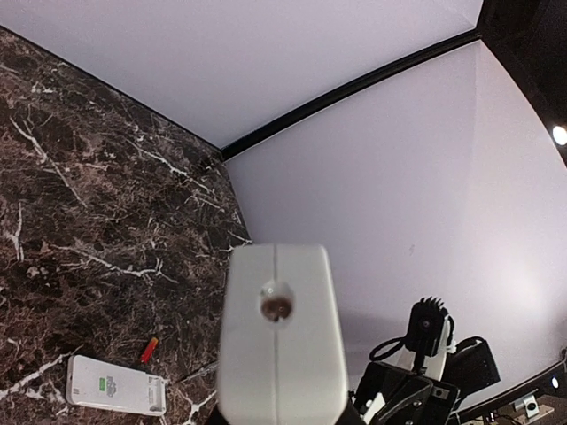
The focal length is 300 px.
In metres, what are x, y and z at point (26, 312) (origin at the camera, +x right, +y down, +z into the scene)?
(-0.255, 0.101, 0.225)

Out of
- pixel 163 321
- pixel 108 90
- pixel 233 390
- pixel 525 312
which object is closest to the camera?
pixel 233 390

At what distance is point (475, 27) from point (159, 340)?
1187mm

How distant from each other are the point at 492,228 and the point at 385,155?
0.363 m

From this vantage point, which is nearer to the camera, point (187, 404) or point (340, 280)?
point (187, 404)

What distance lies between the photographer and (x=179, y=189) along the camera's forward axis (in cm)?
61.1

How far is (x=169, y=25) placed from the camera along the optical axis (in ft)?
1.526

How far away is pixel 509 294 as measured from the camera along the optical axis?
0.620 m

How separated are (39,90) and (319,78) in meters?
0.691

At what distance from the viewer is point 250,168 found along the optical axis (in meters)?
0.965

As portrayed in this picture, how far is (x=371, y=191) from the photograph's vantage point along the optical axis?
811 millimetres

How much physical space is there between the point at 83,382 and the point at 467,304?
823mm

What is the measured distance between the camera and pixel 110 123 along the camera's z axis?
47.4 cm

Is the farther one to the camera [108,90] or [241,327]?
[108,90]

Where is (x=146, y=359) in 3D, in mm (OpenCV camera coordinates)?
(-167, 188, 337)

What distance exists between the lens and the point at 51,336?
0.242m

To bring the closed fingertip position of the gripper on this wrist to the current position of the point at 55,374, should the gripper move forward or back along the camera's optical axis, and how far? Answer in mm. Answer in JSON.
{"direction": "forward", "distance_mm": 131}

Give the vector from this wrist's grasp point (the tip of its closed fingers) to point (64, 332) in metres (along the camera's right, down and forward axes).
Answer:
(-0.234, 0.076, 0.166)

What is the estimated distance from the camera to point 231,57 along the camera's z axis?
609 millimetres

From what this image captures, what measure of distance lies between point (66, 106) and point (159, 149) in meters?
0.236

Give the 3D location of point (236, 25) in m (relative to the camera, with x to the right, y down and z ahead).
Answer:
(-0.080, -0.376, 0.524)

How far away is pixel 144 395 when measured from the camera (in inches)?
11.69

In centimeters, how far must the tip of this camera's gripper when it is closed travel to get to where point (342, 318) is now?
75.6

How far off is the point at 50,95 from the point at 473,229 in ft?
3.143

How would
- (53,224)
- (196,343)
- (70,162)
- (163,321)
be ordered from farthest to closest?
(196,343) > (163,321) > (70,162) > (53,224)

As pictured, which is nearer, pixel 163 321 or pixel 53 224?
pixel 53 224

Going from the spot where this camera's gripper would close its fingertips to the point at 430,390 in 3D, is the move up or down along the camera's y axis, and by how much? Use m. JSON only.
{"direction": "down", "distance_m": 0.111}
